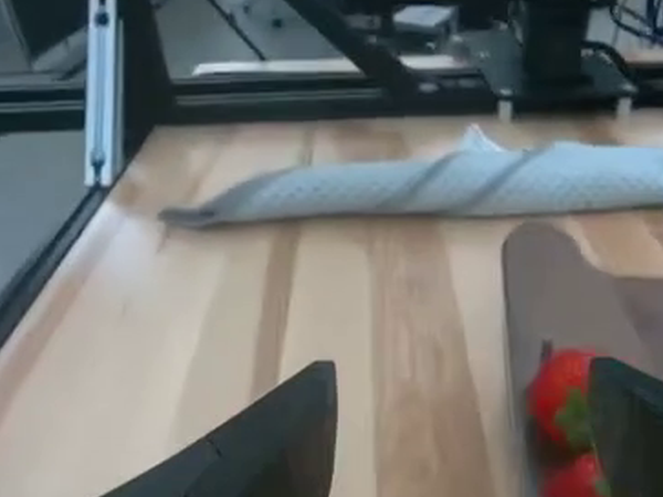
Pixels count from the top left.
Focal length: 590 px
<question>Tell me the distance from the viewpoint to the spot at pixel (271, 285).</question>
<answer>Approximately 337 mm</answer>
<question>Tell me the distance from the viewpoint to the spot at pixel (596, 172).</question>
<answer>Approximately 372 mm</answer>
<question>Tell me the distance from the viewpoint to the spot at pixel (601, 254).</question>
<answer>Approximately 333 mm</answer>
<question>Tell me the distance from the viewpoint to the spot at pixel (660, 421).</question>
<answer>Approximately 74 mm</answer>
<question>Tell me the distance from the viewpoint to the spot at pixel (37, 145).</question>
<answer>Approximately 561 mm</answer>
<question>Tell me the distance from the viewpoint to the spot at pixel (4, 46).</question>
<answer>Approximately 3448 mm</answer>
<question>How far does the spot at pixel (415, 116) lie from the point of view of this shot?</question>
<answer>Approximately 524 mm</answer>
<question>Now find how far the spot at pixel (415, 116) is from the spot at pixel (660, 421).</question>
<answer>Approximately 472 mm</answer>
